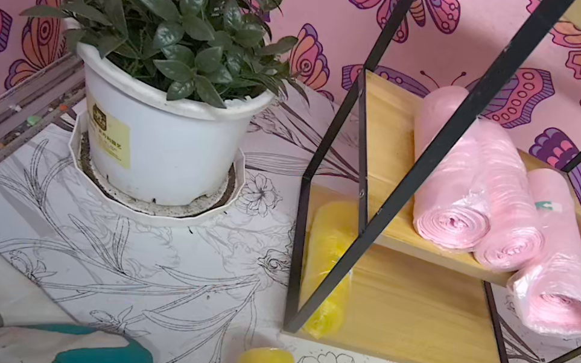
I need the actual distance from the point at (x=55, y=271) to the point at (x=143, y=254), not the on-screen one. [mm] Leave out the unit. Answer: 65
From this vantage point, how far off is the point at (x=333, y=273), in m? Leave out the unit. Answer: 0.306
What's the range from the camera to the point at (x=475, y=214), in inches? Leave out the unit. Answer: 10.5
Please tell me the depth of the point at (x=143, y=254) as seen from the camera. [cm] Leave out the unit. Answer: 40.5
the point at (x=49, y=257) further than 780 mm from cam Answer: No.
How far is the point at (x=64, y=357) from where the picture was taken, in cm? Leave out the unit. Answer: 30.5
